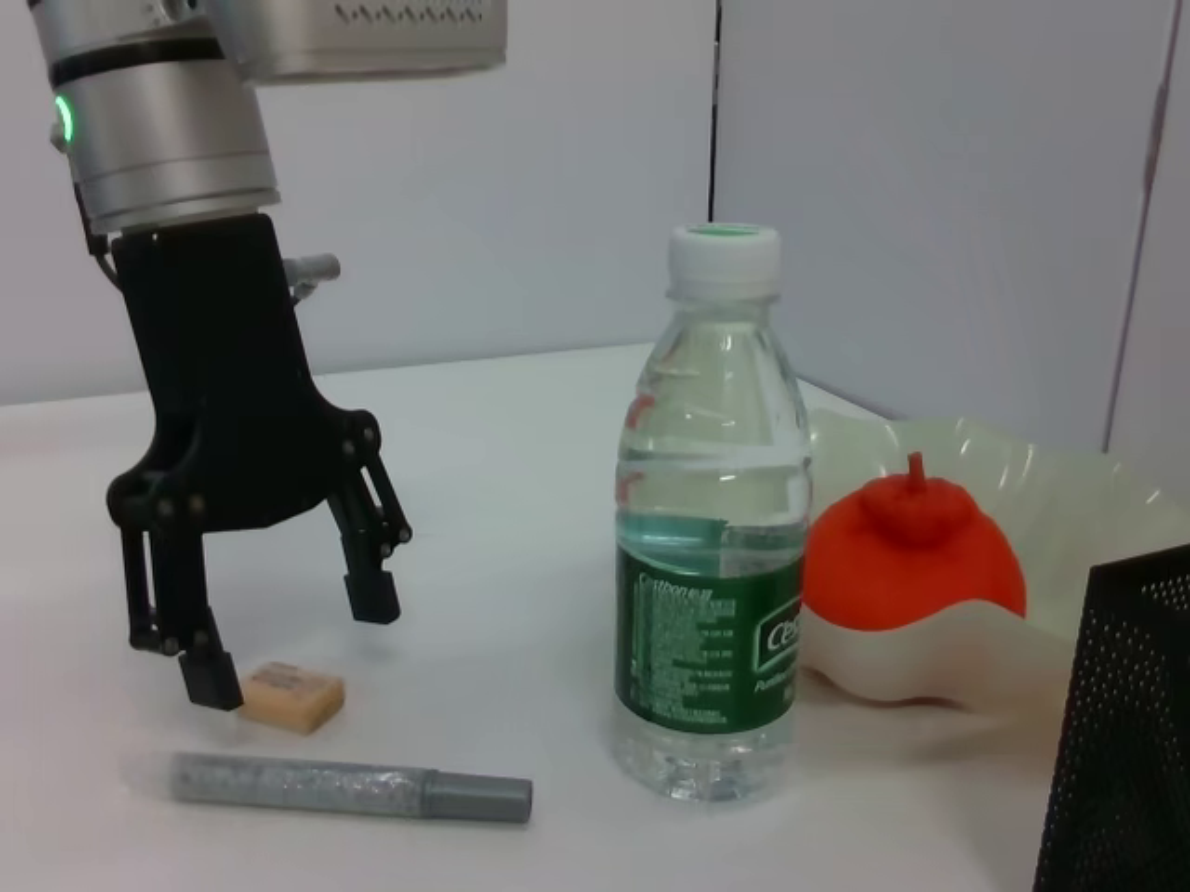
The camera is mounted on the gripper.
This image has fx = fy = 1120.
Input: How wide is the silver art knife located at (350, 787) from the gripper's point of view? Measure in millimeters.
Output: 15 millimeters.
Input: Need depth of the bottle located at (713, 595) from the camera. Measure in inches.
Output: 13.0 inches.
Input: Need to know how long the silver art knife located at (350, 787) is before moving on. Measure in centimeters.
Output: 11.3 centimeters.
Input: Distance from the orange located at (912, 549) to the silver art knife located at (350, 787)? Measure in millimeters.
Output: 214 millimeters.
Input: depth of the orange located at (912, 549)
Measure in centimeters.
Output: 41.7 centimeters.
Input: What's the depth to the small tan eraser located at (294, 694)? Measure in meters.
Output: 0.393 meters.
